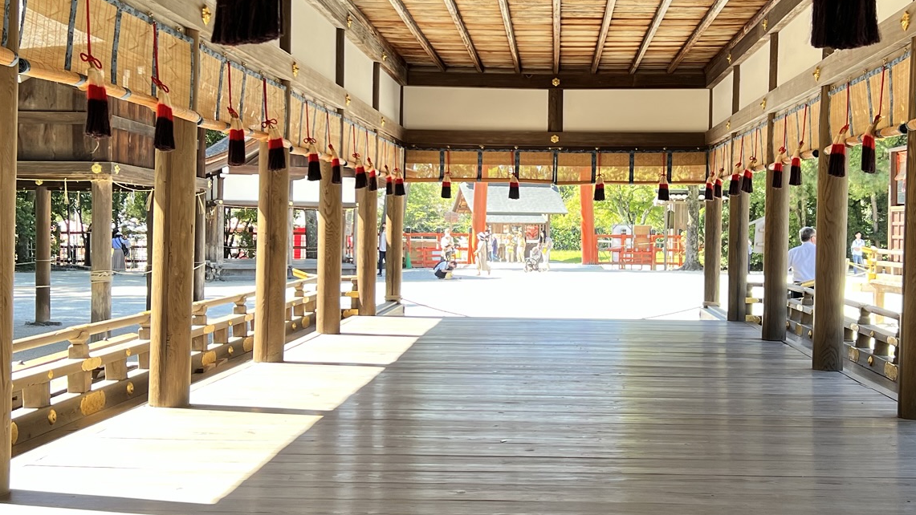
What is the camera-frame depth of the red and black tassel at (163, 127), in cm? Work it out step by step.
Edge pixels: (164, 102), (164, 152)
True span across the line of sight ≈ 32.2 cm
Span in the image = 152 - 102 = 50 px
Focal length ≈ 970 px
Distance = focal length · true span / span in the image = 970 · 32.2 / 50 = 624.7 cm
